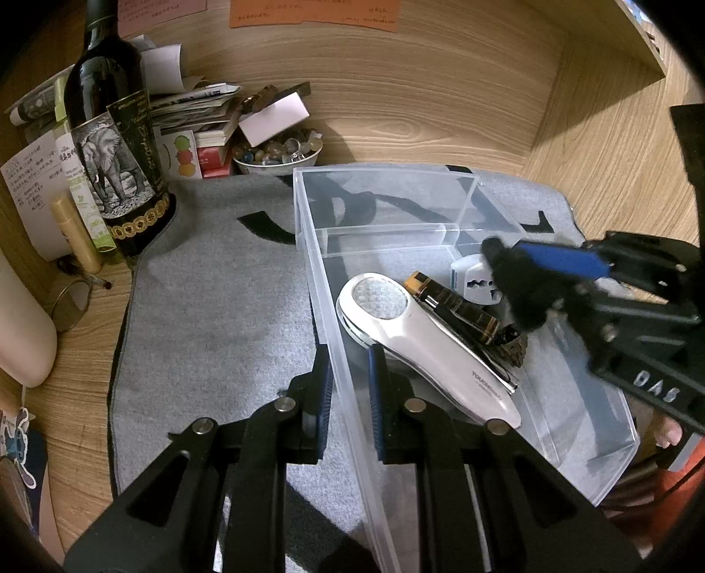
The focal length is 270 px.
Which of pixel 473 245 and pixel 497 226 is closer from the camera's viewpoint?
pixel 497 226

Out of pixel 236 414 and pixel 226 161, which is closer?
pixel 236 414

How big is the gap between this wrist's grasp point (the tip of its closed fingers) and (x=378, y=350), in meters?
0.022

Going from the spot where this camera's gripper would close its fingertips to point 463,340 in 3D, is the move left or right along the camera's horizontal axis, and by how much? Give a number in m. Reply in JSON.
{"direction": "right", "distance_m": 0.072}

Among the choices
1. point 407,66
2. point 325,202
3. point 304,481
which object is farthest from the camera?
point 407,66

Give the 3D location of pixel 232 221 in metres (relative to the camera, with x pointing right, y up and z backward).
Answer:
(-0.115, 0.061, -0.237)

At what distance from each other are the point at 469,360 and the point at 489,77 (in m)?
0.424

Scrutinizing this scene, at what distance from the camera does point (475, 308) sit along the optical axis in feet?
0.606

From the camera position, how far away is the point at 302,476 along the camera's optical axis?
0.122 m

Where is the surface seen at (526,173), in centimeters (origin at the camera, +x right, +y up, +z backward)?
(35.2, 22.6, -42.8)

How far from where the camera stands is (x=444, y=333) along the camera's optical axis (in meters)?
0.157

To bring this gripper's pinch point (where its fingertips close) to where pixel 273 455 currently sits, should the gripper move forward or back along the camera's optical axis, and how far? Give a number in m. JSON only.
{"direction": "back", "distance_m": 0.075}

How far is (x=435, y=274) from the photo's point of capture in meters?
0.231

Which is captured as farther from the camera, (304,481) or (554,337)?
(554,337)

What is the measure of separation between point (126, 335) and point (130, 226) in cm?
8.9

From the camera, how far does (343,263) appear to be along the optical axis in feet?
0.744

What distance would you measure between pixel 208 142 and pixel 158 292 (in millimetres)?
151

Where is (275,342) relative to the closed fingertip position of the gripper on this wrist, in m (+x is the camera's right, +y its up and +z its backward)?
(-0.051, -0.004, -0.044)

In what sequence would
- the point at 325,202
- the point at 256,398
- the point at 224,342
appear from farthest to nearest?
the point at 325,202
the point at 224,342
the point at 256,398

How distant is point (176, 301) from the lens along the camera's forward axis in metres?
0.182

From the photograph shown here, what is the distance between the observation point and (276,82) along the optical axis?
261 millimetres

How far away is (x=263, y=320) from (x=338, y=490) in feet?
0.406

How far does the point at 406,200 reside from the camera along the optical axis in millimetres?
214

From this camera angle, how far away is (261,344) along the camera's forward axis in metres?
0.172

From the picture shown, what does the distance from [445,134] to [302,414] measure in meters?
0.441

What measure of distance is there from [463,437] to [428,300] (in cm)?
12.9

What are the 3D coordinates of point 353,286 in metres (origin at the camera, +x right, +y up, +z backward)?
(0.001, -0.001, -0.165)
